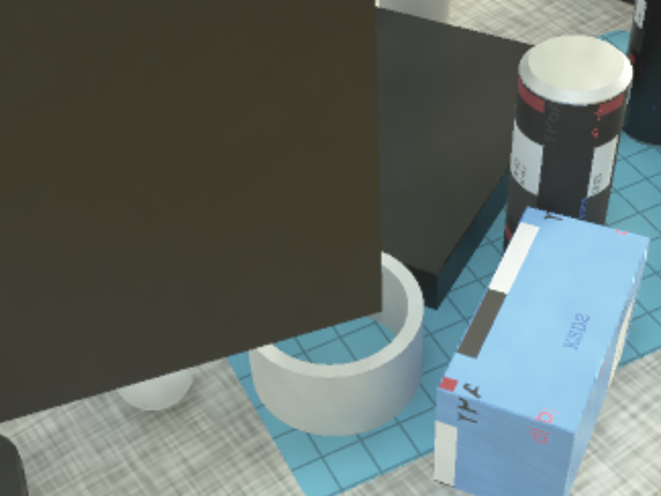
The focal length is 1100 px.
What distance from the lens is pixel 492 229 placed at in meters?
0.653

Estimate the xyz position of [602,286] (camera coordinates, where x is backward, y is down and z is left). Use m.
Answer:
(-0.517, 0.018, -0.126)

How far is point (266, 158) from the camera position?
0.385m

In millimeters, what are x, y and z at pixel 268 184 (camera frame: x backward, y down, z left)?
(-393, -22, 22)

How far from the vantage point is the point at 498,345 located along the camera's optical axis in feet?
1.625

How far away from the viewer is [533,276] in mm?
524

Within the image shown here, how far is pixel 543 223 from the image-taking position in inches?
21.62

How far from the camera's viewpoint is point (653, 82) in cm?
66.2

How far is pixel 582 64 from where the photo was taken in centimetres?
53.9

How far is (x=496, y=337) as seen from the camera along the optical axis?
49.9 cm
